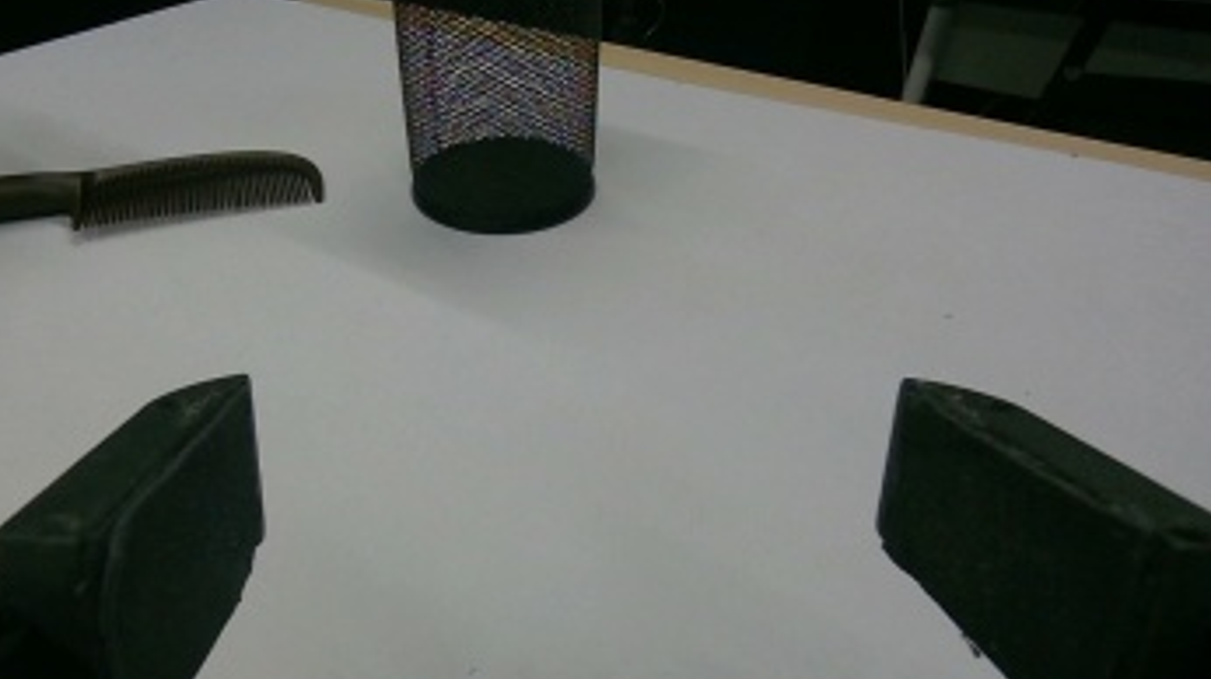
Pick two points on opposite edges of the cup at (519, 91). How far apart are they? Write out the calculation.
True size ≈ 7.6 cm
Edges: (404, 91), (596, 91)
Size in pixels = 596 − 404 = 192 px
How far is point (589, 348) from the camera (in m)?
0.259
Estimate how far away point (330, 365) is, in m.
0.256
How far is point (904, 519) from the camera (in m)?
0.094
